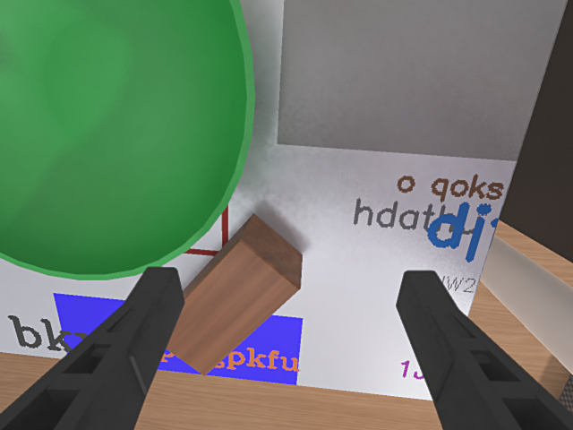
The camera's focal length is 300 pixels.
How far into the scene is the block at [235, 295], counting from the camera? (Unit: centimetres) It's about 14.6 centimetres away.
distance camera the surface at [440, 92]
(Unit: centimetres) Looks like 14.3 centimetres.
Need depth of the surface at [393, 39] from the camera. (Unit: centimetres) I'd say 13.7 centimetres.
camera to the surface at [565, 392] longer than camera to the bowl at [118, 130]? Yes.
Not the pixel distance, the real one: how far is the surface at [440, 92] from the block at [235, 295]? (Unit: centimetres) ~13.7 centimetres
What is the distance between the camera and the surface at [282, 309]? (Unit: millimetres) Roughly 190 millimetres.
